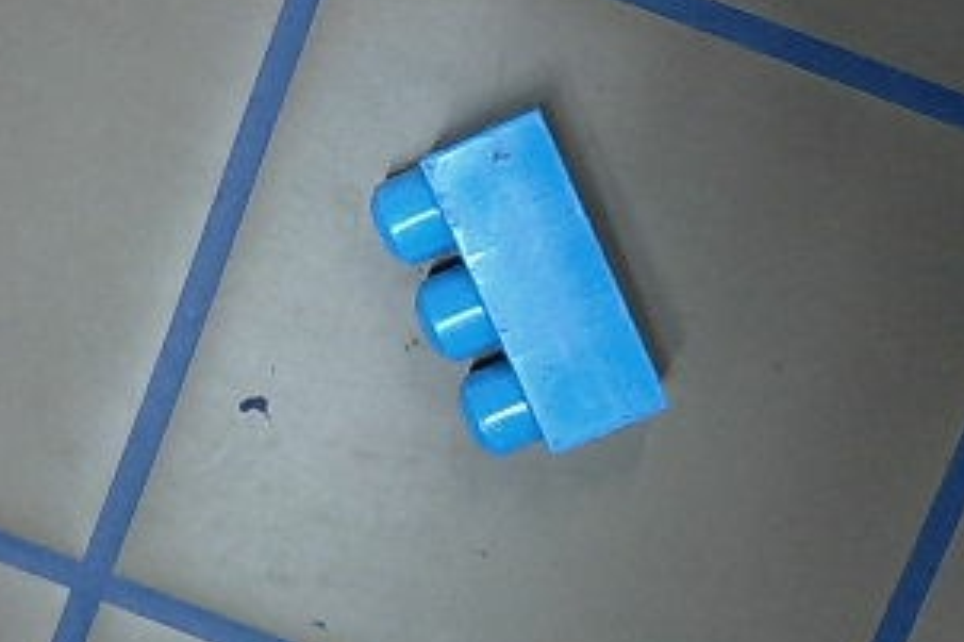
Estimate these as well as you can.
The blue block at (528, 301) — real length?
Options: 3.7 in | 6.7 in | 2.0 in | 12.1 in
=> 3.7 in
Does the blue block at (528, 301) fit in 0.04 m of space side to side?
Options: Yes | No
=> No
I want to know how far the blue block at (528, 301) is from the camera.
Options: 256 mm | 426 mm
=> 426 mm
